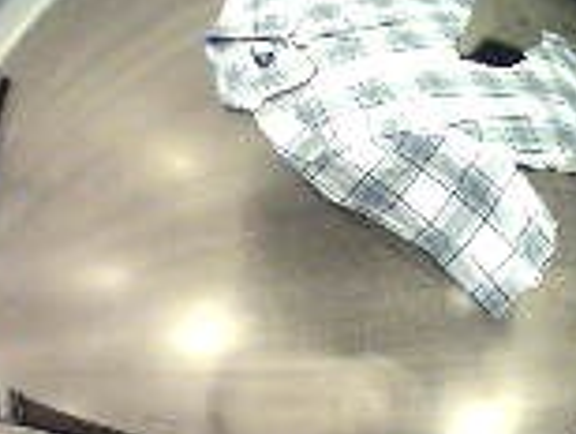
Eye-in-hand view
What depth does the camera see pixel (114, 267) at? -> 32.2 centimetres
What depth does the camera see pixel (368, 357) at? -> 22.6 centimetres
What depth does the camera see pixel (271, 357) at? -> 24.4 centimetres
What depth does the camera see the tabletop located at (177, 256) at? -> 29.8 centimetres
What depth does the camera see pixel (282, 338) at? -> 24.7 centimetres
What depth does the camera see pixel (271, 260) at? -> 26.9 centimetres
